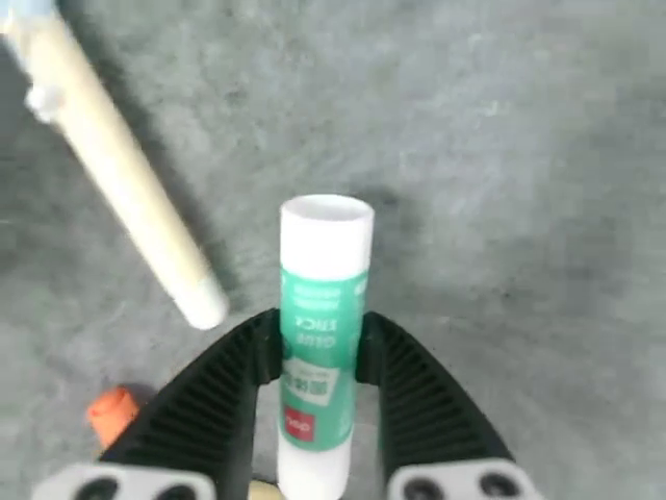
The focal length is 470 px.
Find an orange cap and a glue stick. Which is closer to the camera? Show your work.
Orange cap: pixel (111, 411), depth: about 13.8 cm
Glue stick: pixel (327, 228), depth: about 10.1 cm
Depths: 10.1 < 13.8
Answer: glue stick
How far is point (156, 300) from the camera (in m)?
0.137
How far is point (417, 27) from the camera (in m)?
0.112
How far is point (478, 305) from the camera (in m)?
0.144
